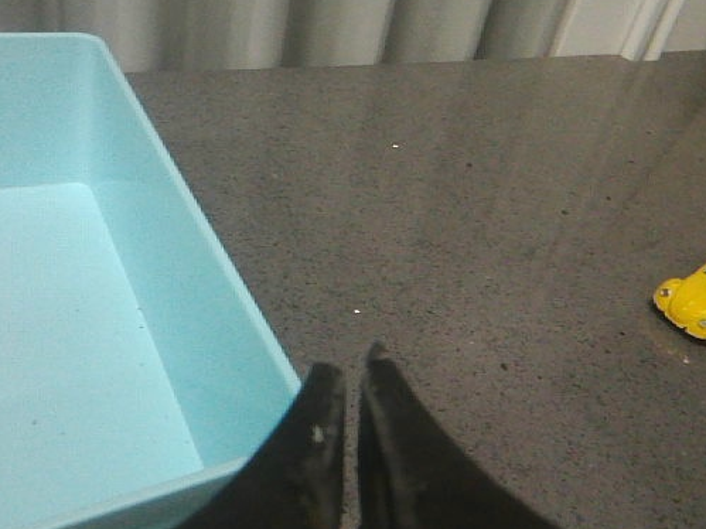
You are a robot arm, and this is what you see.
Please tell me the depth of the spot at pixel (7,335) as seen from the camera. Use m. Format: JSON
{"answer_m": 0.334}
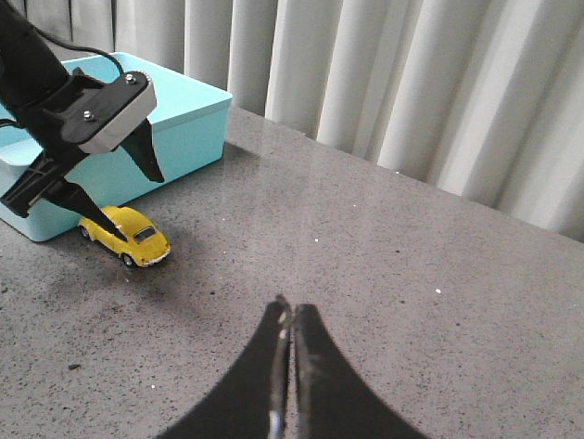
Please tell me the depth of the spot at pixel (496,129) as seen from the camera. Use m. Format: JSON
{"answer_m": 0.646}
